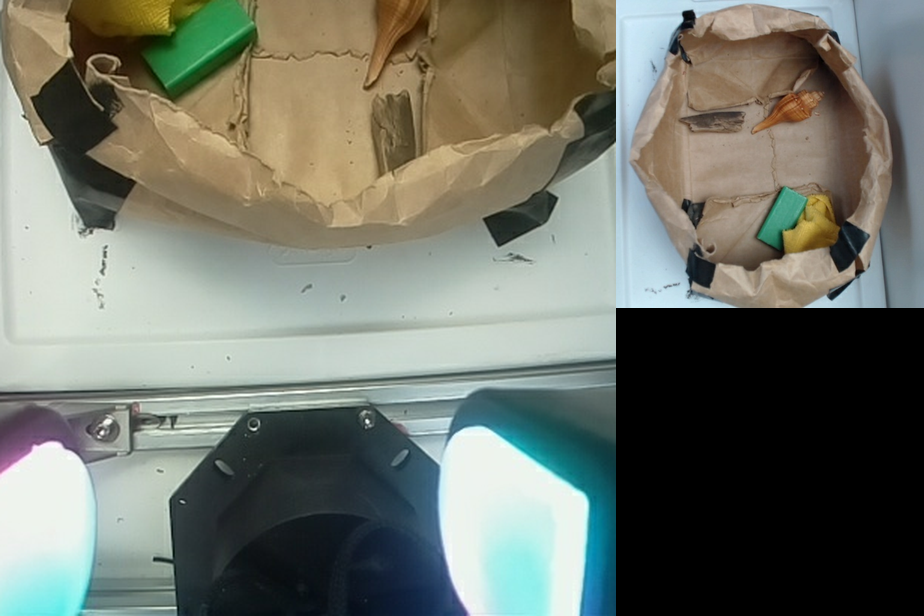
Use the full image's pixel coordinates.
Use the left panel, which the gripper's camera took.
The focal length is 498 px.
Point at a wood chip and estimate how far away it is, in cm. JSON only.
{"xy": [396, 132], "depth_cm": 27.4}
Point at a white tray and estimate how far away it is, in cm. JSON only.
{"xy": [319, 315], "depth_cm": 28.2}
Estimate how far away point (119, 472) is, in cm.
28.1
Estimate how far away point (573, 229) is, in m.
0.282
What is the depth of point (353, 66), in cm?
29.2
